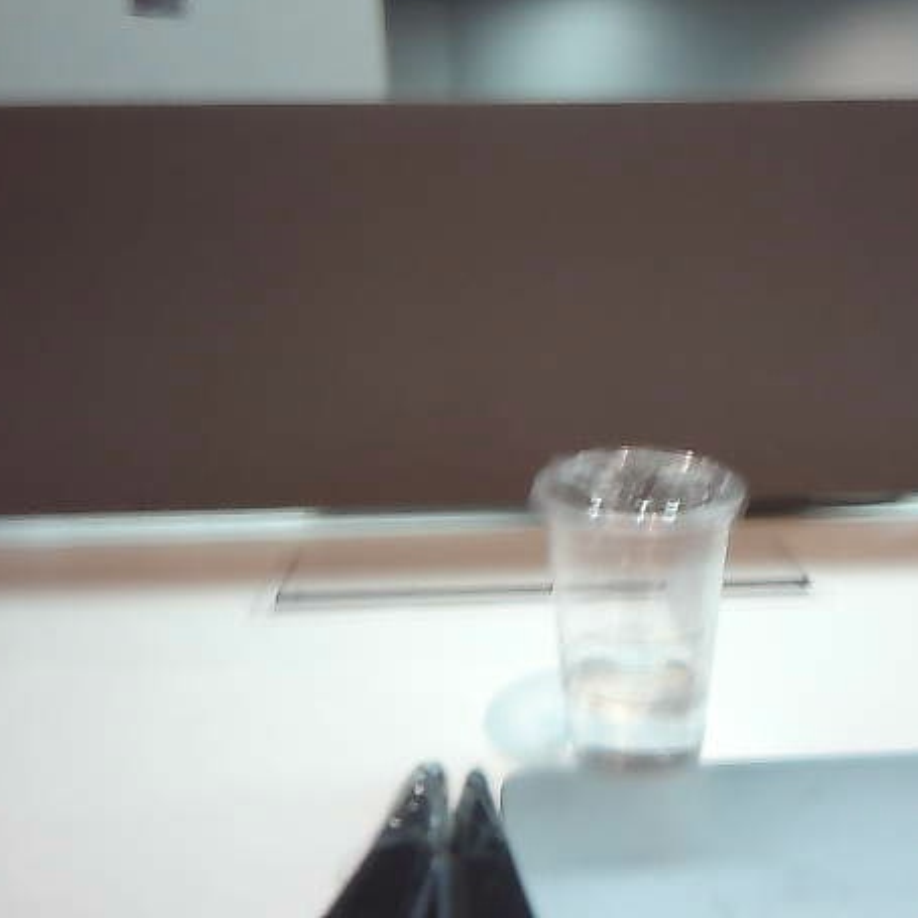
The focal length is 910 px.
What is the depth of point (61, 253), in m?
0.67
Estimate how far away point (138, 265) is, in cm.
67.6
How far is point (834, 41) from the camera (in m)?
4.22
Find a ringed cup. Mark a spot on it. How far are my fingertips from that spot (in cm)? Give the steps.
Where the fingertips would meet: at (452, 803), depth ≈ 9.5 cm
Ringed cup: at (636, 606), depth ≈ 39.1 cm
Ahead = object depth − fingertip depth = 39.1 − 9.5 = 29.6 cm
Right of the fingertips ≈ 5.0 cm
Down from the fingertips ≈ 3.5 cm
Distance = √(ahead² + right² + down²) = √(29.6² + 5.0² + 3.5²) = 30.2 cm
